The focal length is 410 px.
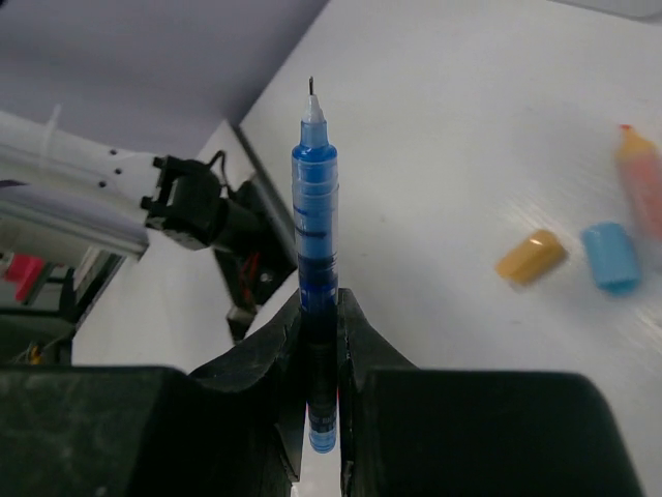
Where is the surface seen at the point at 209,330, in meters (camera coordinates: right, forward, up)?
(-0.174, 0.541, -0.114)

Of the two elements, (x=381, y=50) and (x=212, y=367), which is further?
(x=381, y=50)

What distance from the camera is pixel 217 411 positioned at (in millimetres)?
40

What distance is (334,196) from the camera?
0.089 m

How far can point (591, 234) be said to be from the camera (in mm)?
260

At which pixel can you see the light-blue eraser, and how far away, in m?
(608, 255), 0.249 m

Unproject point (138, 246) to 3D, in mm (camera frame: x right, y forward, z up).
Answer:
(-384, 767, -3)

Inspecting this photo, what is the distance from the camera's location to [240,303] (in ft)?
1.696

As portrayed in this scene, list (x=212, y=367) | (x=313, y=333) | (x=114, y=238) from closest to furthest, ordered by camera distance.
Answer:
(x=212, y=367) < (x=313, y=333) < (x=114, y=238)

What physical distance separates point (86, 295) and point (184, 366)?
54.6 cm

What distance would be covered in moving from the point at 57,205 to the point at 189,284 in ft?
0.953

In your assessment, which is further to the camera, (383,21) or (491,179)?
(383,21)

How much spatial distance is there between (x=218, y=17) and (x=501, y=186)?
1.707ft

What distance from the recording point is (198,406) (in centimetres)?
3.5

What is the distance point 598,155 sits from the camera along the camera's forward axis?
0.943ft

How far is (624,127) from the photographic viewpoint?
28.0 centimetres

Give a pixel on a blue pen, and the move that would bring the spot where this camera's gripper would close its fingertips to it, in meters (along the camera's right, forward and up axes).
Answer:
(314, 197), offset (0.001, -0.064, 0.029)

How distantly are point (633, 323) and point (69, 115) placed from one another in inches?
28.97

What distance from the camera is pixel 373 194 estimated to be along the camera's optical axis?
16.69 inches
